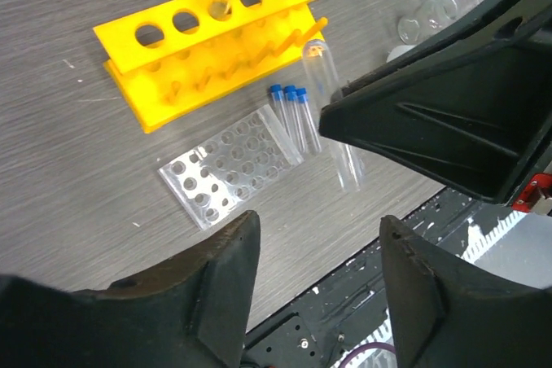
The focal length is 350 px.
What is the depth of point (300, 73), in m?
0.435
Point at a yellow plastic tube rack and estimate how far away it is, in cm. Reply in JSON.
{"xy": [173, 74], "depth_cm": 36.0}
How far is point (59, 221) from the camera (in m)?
0.328
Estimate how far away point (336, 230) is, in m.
0.453
